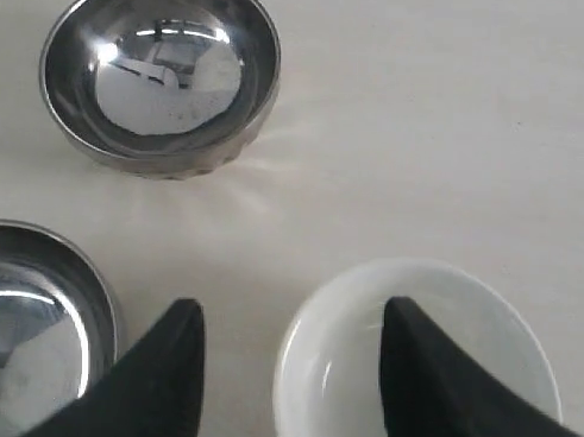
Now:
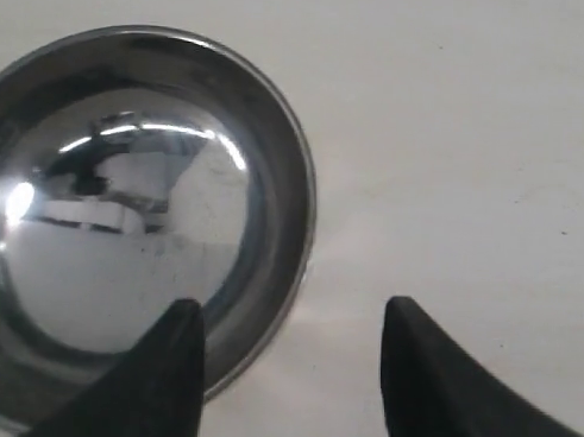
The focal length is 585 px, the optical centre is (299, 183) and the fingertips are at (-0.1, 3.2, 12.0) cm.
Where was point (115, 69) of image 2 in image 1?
out of view
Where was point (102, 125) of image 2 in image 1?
[161, 25]
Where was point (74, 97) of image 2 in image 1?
[149, 3]
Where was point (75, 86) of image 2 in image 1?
out of view
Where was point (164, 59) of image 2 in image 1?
out of view
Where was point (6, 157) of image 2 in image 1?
[106, 28]
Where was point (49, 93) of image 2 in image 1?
out of view
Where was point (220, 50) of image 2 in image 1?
out of view
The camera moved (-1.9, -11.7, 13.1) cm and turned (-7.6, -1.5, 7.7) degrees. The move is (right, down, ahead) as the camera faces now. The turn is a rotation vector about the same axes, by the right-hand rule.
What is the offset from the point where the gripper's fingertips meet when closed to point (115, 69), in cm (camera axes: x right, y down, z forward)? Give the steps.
Same point in image 1: out of view, so can't triangulate
Depth ≈ 22.8 cm
Right of the camera = (x − centre x) × depth ÷ focal length = (115 − 299) × 22.8 ÷ 585 = -7.2 cm
Down from the camera = (y − centre y) × depth ÷ focal length = (69 − 183) × 22.8 ÷ 585 = -4.4 cm
Offset = (right, down, depth) − fingertips = (-7.2, -4.4, 22.8) − (-0.1, 3.2, 12.0) = (-7.1, -7.6, 10.8) cm
Between the fingers? no
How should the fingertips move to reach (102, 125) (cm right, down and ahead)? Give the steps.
Same point in image 1: (161, 25)
Lens distortion: small
Without the rotation = (161, 25) rotated by (7.6, 1.5, -7.7) degrees = (145, -40)
Shift in y = -40 − 125 = -165 px
Pixels from centre = -40 − 183 = -223 px
Depth = (focal length × move down − pixels from centre × move ahead) ÷ shift = (585 × (-11.7) − (-223) × 13.1) ÷ (-165) = (-6844.5 − (-2921.3)) ÷ (-165) = -3923.2 ÷ (-165) = 23.8 cm
Right of the camera = (x − centre x) × depth ÷ focal length = (102 − 299) × 23.8 ÷ 585 = -8.0 cm
Down from the camera = (y − centre y) × depth ÷ focal length = (125 − 183) × 23.8 ÷ 585 = -2.4 cm
Offset = (right, down, depth) − fingertips = (-8.0, -2.4, 23.8) − (-0.1, 3.2, 12.0) = (-7.9, -5.6, 11.8) cm
Between the fingers? no
